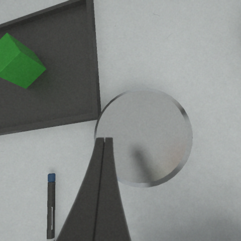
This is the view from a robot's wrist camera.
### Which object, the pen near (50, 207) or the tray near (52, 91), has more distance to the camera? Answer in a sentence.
Measured from the camera, the farther of the pen near (50, 207) and the tray near (52, 91) is the tray.

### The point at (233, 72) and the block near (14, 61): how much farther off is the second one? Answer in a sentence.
From the viewpoint, the block near (14, 61) is farther than the point at (233, 72) by approximately 2.9 centimetres.

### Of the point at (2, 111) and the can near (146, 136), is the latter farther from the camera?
no

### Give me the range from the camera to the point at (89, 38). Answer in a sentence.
Along the camera's viewing axis, the point at (89, 38) is 22.0 centimetres out.

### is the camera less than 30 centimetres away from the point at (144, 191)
yes

